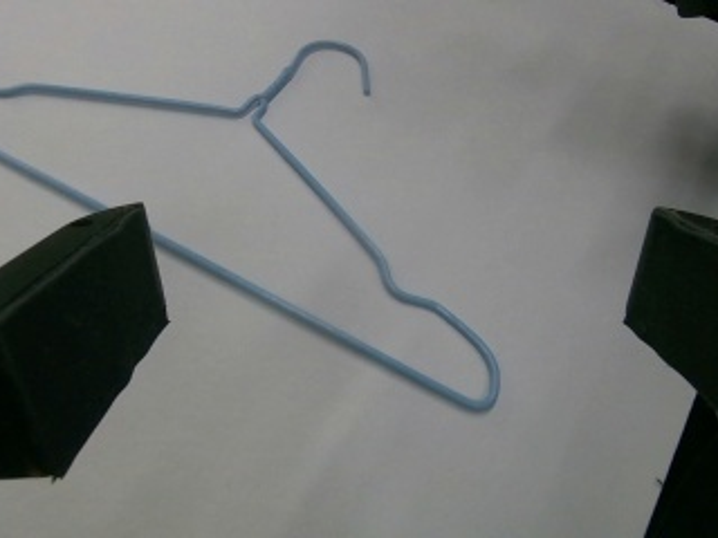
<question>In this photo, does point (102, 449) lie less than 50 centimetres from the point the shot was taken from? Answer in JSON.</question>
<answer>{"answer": true}</answer>
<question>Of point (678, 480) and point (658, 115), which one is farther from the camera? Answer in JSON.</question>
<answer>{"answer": "point (658, 115)"}</answer>
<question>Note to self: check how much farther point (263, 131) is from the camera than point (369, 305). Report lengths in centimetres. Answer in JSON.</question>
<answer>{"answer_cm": 5.4}</answer>
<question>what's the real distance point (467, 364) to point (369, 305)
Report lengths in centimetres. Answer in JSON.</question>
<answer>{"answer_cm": 5.5}</answer>
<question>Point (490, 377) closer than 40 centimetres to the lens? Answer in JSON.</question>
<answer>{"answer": true}</answer>
